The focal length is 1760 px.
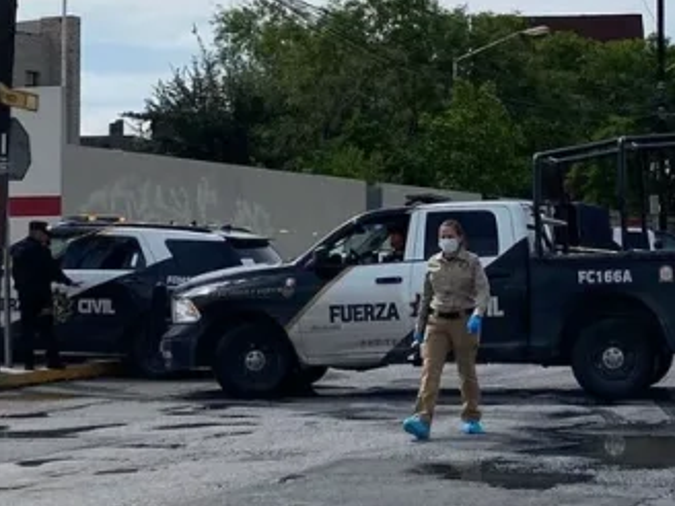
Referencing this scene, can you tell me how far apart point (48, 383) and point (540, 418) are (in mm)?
7390

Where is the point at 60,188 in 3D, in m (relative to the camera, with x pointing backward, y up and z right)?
(-25.04, 0.91, -3.87)

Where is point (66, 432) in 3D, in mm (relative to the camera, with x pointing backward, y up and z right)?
(-14612, -1460, -2192)

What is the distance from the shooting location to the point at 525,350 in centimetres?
1648

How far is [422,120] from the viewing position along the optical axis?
177 ft

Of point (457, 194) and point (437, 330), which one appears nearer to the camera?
point (437, 330)

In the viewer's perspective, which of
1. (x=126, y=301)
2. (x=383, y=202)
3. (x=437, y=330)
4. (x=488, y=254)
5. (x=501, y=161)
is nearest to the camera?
(x=437, y=330)

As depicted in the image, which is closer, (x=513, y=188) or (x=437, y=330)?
(x=437, y=330)

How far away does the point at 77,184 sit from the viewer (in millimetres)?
25516

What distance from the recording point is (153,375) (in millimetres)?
20705

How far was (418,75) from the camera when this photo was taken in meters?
57.6

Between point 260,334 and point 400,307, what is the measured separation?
1499 millimetres

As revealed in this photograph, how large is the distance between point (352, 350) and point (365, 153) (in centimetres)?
3723

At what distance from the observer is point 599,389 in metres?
16.2

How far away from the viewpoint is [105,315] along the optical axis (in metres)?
20.7

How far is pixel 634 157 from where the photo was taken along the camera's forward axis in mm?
18186

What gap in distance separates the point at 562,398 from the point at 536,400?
0.33 meters

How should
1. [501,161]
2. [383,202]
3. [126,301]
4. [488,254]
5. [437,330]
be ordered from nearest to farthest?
[437,330] < [488,254] < [126,301] < [383,202] < [501,161]

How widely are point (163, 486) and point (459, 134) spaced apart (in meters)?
38.8

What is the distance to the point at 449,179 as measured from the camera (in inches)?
1945

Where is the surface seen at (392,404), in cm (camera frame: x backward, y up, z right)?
(-1653, -141, 51)

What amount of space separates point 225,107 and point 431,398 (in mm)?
40212

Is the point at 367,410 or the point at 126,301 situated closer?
the point at 367,410
